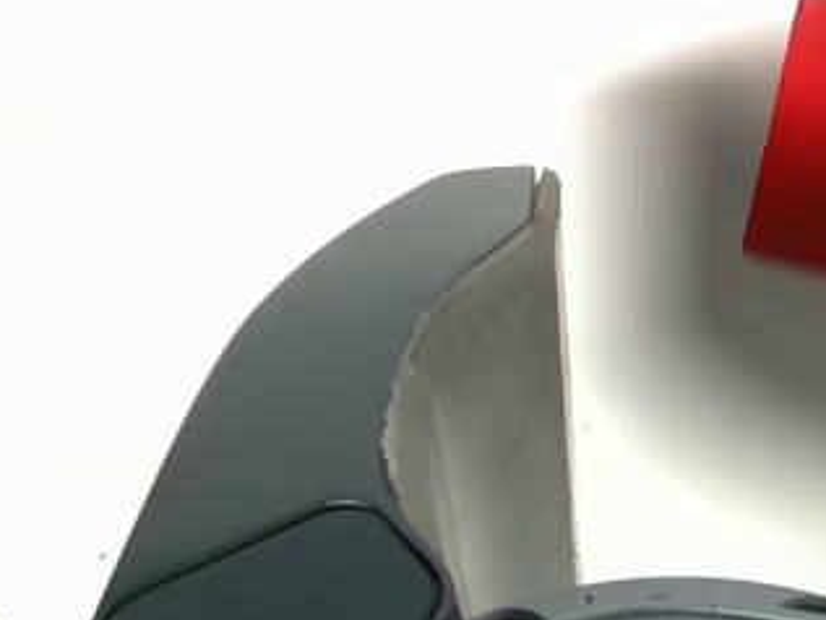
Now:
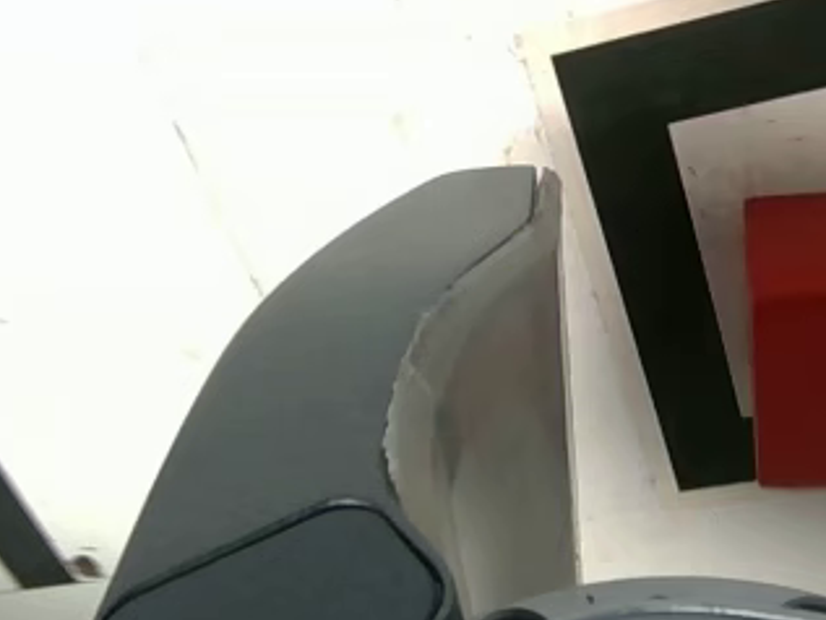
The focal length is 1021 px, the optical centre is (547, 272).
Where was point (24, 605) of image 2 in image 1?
out of view
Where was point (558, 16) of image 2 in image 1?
out of view
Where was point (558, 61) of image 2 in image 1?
out of view
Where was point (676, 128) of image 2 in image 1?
out of view
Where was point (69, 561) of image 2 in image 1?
out of view
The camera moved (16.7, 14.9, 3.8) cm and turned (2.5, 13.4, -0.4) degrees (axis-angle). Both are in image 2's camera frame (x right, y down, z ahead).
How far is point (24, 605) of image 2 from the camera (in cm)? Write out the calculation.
Match in image 1: out of view, so can't triangulate
Depth by eye ≈ 28.6 cm
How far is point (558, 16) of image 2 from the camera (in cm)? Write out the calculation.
Match in image 1: out of view, so can't triangulate
Depth by eye ≈ 18.7 cm
